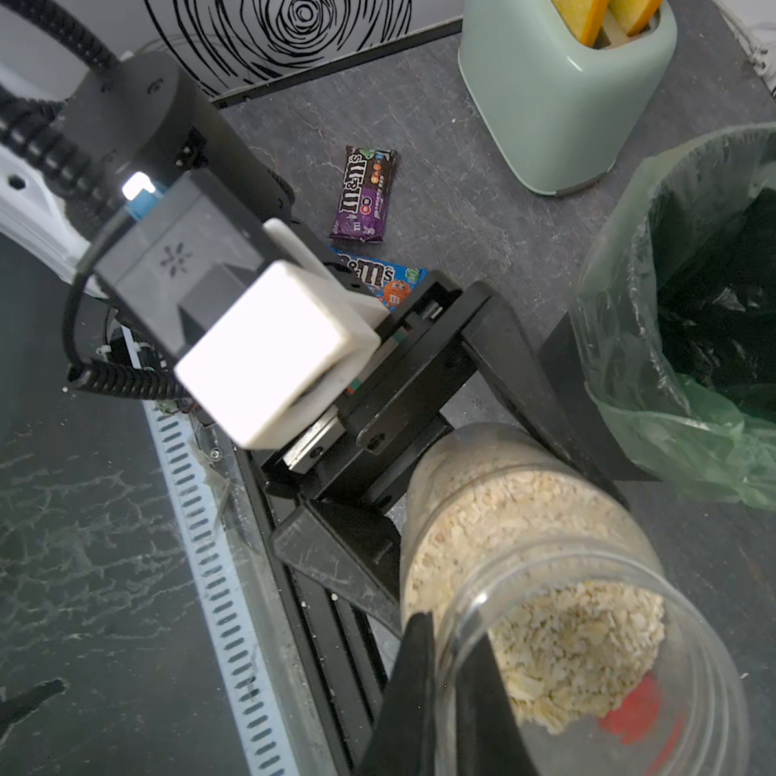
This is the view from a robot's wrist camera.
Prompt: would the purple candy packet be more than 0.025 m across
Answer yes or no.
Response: Yes

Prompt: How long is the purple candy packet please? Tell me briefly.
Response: 0.108 m end to end.

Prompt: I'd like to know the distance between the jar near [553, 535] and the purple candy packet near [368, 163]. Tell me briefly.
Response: Straight line: 0.498 m.

